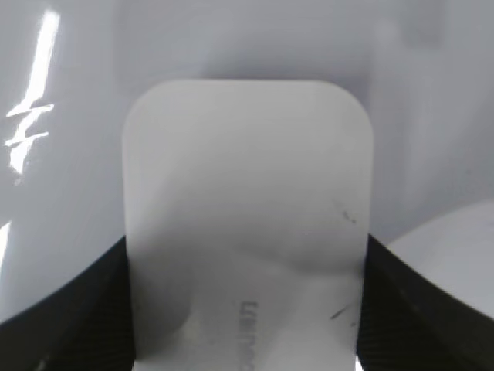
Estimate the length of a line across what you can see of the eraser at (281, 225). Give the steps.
Actual span ≈ 6.1 cm
Edges: (125, 225), (369, 225)
Apparent span = 369 - 125 = 244 px
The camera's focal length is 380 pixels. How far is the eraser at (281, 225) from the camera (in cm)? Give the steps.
Depth = focal length × actual span / apparent span = 380 × 6.1 / 244 = 9.5 cm
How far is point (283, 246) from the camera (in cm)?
9.5
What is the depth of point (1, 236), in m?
0.141
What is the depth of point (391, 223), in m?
0.124
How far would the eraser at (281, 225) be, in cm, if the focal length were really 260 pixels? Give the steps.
Depth = focal length × actual span / apparent span = 260 × 6.1 / 244 = 6.5 cm
